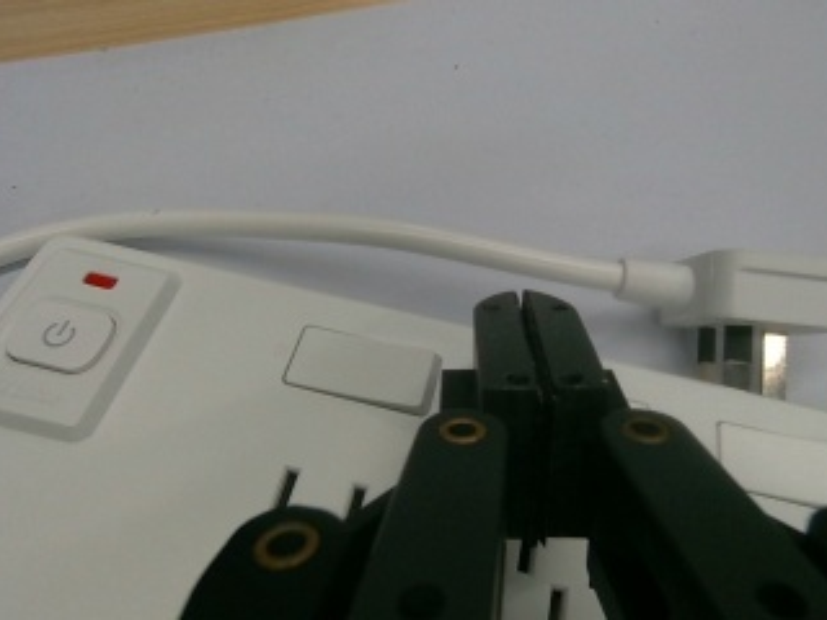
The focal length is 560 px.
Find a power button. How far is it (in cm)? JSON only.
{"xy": [60, 334], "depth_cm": 10.8}
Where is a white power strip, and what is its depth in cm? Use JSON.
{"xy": [146, 370], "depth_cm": 10.9}
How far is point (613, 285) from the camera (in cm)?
13.6
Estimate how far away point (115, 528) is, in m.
0.094
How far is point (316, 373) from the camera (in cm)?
11.2
